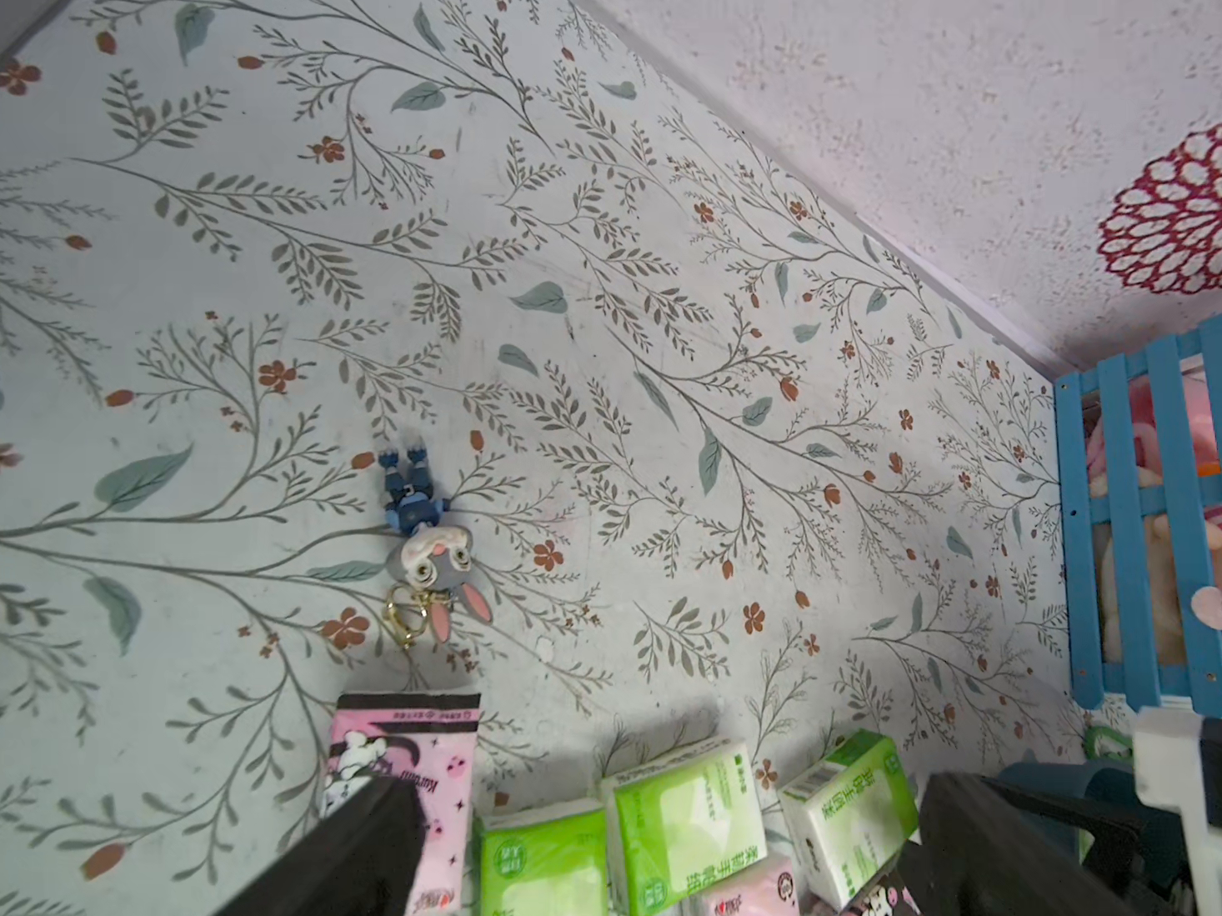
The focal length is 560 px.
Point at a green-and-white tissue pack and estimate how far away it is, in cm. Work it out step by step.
Position in the image: (544, 864)
Endpoints: (480, 896), (606, 895)
Apparent span = sqrt((606 - 480)**2 + (896 - 895)**2) = 126 px
True span ~ 5.0 cm
Distance from the camera = focal length * true span / apparent span = 560 * 5.0 / 126 = 22.2 cm
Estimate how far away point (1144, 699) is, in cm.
42.9
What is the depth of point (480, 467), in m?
0.279
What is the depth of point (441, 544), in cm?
23.3
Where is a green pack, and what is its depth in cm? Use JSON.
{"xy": [850, 809], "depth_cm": 30.7}
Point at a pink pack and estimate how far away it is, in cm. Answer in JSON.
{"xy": [405, 736], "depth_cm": 21.2}
